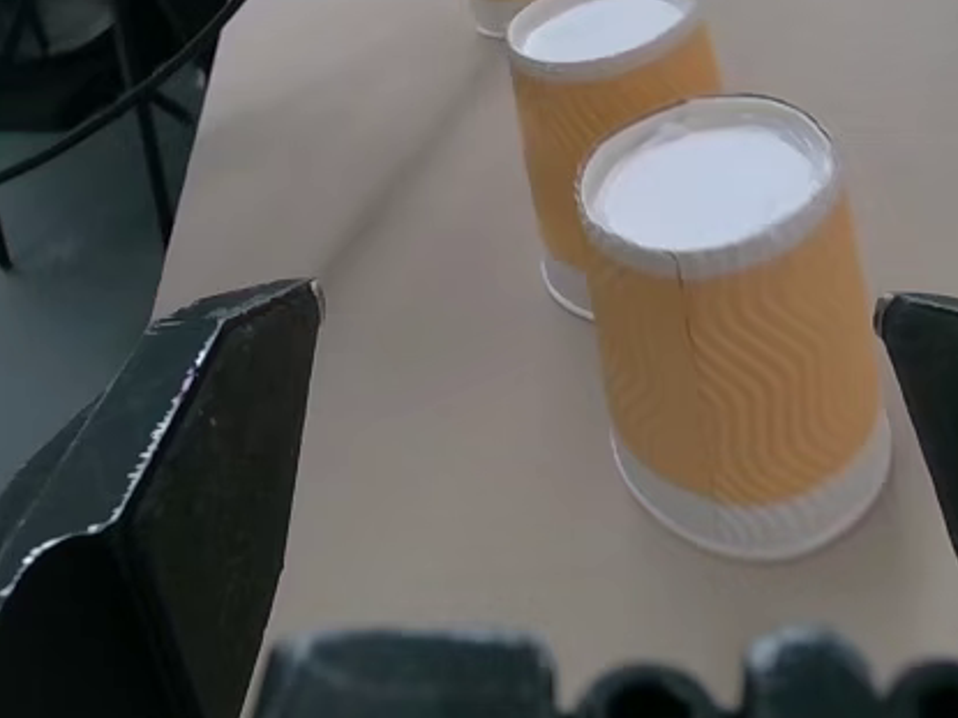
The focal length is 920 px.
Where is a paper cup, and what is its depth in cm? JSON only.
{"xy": [726, 273], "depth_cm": 16.6}
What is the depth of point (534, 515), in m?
0.23
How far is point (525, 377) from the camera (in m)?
0.27
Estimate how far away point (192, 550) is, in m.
0.07
